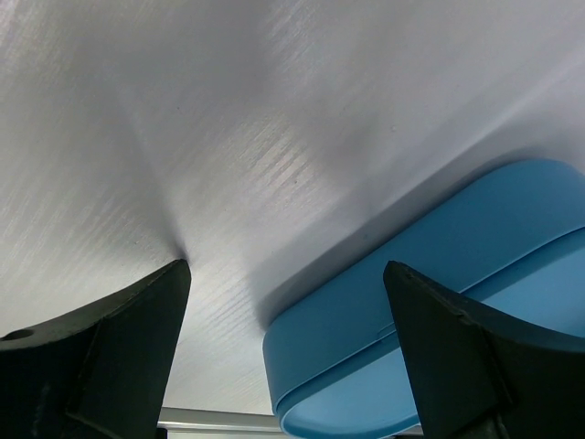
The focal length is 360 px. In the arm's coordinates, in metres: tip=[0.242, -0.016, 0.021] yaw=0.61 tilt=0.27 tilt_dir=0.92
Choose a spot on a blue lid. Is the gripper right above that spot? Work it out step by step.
Blue lid: at (505, 242)
Going straight down, the gripper lands at: (282, 245)
Error right in the image ≈ 0.075 m
Error up in the image ≈ 0.023 m
Image right, in the arm's axes = (cos(yaw), sin(yaw)) = (cos(0.61), sin(0.61)) = (0.820, 0.573)
Image up, in the arm's axes = (-sin(yaw), cos(yaw)) = (-0.573, 0.820)
Move = error right × image right + error up × image up = 0.075 × (0.820, 0.573) + 0.023 × (-0.573, 0.820) = (0.048, 0.062) m
Target = tip + move = (0.242, -0.016) + (0.048, 0.062) = (0.290, 0.046) m
Distance to move = √(0.048² + 0.062²) = 0.078 m
Lined up (within 0.02 m)? 0.078 ≥ 0.02, so no
